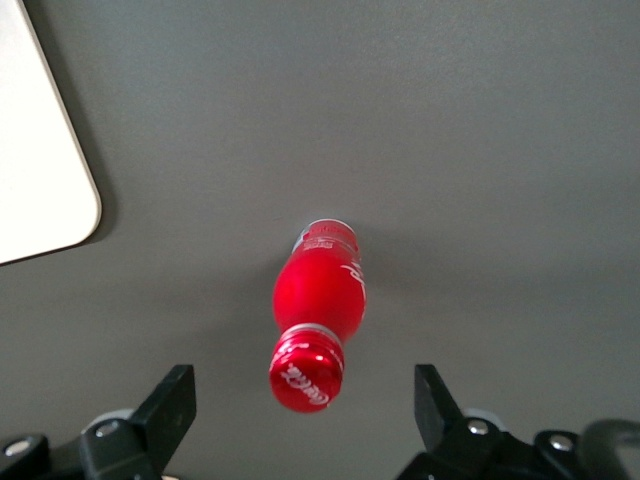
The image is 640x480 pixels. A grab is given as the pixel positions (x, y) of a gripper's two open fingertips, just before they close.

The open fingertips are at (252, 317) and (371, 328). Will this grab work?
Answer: Yes

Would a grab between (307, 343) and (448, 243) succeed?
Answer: No

